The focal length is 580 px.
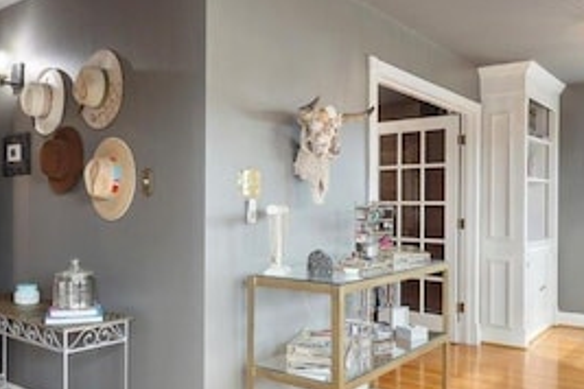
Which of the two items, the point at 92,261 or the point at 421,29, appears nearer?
the point at 92,261

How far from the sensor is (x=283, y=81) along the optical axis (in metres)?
2.89

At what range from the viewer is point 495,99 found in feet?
17.0

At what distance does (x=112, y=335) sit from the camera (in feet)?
8.57

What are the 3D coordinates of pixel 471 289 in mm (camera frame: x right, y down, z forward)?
(1555, 845, 5145)

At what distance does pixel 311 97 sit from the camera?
122 inches

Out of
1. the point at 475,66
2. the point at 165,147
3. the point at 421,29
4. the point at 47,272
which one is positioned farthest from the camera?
the point at 475,66

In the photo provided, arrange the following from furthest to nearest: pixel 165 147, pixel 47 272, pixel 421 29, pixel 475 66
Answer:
pixel 475 66 → pixel 421 29 → pixel 47 272 → pixel 165 147

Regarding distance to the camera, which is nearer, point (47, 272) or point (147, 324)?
point (147, 324)

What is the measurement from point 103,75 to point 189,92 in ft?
1.89

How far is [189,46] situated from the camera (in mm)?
2493

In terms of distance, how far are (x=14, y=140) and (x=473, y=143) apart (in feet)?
12.2

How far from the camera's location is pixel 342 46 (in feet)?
11.0

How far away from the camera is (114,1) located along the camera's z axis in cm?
283

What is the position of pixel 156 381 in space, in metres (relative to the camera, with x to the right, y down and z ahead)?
(-0.63, 0.86, 2.57)

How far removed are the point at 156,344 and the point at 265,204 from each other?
32.8 inches

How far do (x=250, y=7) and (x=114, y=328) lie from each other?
1.62 metres

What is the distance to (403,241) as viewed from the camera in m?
5.61

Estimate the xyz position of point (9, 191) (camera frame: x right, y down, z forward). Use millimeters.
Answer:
(-1754, -17, 3454)

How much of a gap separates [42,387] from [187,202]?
1609 mm

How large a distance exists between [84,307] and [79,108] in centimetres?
108

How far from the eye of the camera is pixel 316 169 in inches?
115

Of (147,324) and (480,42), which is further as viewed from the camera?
(480,42)
